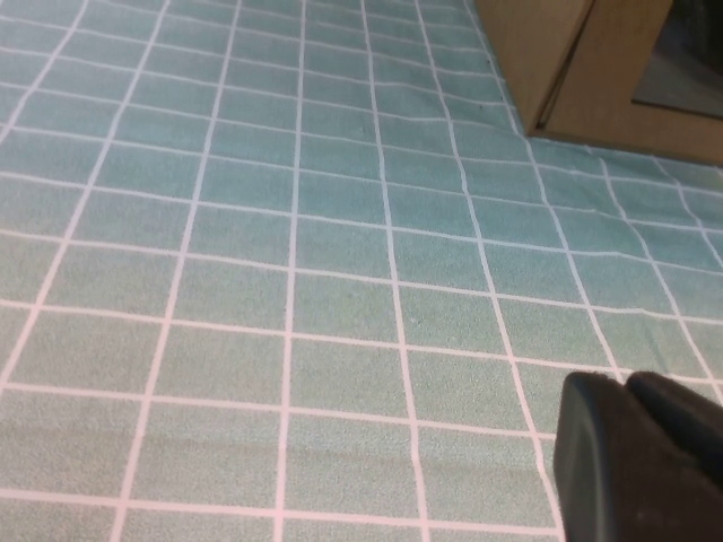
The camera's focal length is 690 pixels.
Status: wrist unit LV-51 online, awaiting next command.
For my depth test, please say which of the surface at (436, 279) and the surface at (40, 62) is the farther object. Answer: The surface at (40, 62).
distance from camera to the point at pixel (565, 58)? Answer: 40.4 cm.
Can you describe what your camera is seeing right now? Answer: A green cloth with a pale grid pattern covers a surface, with part of a brown box-like object at the top right and a dark gripper tip at the bottom right.
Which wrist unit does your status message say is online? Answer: The wrist unit that is online is LV-51.
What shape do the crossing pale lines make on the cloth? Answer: Squares in a grid
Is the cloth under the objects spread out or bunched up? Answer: Spread out
